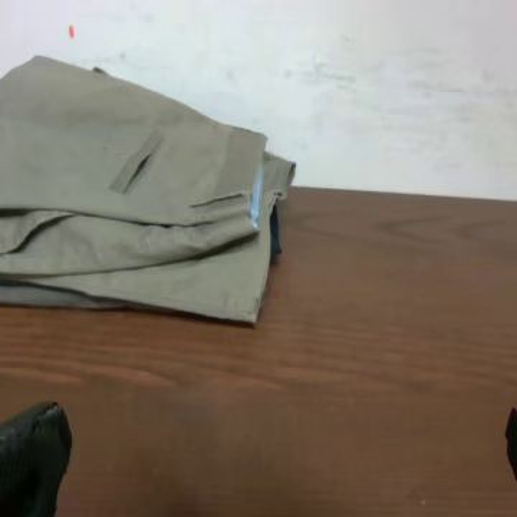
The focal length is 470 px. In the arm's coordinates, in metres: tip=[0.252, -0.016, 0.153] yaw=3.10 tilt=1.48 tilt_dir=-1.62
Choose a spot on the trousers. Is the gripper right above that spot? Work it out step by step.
Trousers: at (86, 194)
Going straight down, the gripper lands: below the image
Error right in the image: about -0.148 m
Error up in the image: about 0.267 m
Image right, in the arm's axes = (cos(yaw), sin(yaw)) = (cos(3.10), sin(3.10)) = (-0.999, 0.042)
Image up, in the arm's axes = (-sin(yaw), cos(yaw)) = (-0.042, -0.999)
Move = error right * image right + error up * image up = -0.148 * (-0.999, 0.042) + 0.267 * (-0.042, -0.999) = (0.137, -0.273) m
Target = tip + move = (0.252, -0.016) + (0.137, -0.273) = (0.389, -0.289) m
Distance to move = sqrt(0.137^2 + (-0.273)^2) = 0.305 m
Lined up (within 0.02 m)? 0.305 >= 0.02, so no
